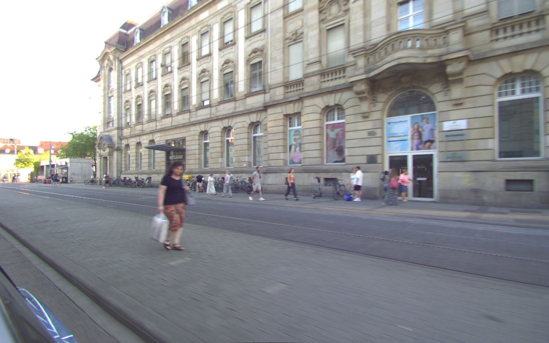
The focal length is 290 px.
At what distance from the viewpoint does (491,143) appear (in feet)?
39.9

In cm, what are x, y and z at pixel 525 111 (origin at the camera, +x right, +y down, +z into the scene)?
(1301, -294, 1455)

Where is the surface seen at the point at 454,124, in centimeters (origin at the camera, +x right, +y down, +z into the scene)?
(839, -202, 1300)

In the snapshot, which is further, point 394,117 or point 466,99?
point 394,117

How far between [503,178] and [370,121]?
635 centimetres

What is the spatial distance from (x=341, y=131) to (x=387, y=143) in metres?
2.84

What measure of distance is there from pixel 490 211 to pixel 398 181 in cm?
324

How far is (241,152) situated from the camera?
2354 centimetres

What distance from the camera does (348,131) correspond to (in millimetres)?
16426

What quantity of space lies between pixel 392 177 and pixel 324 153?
6003 millimetres

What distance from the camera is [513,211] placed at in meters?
10.2

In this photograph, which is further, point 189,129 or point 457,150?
point 189,129

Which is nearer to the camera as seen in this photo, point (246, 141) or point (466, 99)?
point (466, 99)

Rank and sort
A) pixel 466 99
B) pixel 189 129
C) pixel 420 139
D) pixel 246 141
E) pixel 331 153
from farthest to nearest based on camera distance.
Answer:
pixel 189 129 > pixel 246 141 > pixel 331 153 > pixel 420 139 > pixel 466 99

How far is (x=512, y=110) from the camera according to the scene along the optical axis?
14928 mm

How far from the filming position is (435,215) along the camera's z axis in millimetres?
8892

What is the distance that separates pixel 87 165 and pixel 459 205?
203 feet

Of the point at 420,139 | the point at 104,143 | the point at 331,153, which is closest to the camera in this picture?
the point at 420,139

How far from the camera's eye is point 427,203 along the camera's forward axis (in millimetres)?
13063

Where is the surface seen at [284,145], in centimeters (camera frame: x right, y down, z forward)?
(102, -172, 1999)

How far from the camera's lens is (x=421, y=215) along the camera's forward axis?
9049 mm

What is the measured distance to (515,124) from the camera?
48.7 feet

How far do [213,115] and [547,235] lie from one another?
2334 centimetres
